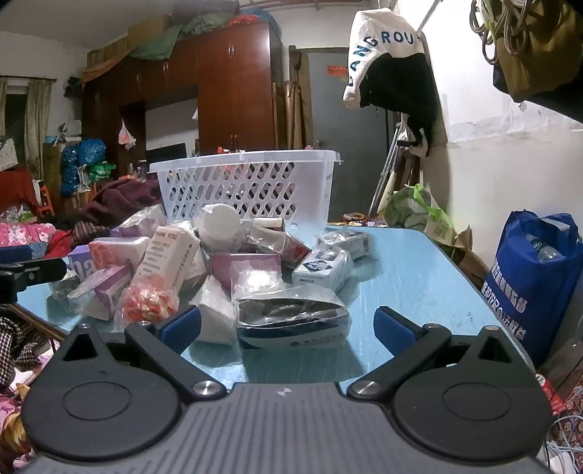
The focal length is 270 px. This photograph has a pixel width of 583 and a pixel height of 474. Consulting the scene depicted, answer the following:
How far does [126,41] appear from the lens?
2.191 m

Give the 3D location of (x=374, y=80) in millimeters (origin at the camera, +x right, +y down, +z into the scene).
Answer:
(401, -763, 1063)

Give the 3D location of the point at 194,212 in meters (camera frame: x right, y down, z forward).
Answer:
(-0.137, -0.045, 0.374)

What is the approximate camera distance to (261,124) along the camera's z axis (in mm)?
2319

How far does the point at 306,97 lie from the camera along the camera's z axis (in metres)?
2.524

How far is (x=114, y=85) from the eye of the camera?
2384 millimetres

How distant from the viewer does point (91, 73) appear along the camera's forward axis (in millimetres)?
2346

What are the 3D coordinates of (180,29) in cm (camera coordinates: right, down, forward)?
(-117.1, -231.2, 208.3)

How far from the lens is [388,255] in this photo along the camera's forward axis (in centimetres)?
33.0

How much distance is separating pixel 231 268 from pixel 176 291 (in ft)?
0.168

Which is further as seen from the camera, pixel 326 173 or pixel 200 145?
pixel 200 145

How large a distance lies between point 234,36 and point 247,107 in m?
0.816

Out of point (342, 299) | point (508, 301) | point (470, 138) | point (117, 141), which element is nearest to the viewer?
point (342, 299)

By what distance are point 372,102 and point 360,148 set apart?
4.780ft

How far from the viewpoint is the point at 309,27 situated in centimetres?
237.2

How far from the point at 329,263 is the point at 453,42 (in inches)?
46.08

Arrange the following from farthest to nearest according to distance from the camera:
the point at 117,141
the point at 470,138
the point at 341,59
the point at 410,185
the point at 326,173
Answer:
the point at 117,141 → the point at 341,59 → the point at 410,185 → the point at 470,138 → the point at 326,173

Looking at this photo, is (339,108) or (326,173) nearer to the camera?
(326,173)

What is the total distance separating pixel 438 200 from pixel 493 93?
2.315ft

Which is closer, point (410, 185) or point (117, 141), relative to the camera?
point (410, 185)

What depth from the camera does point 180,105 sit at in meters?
2.808

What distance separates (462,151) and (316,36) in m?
2.494

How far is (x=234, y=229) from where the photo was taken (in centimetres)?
25.6
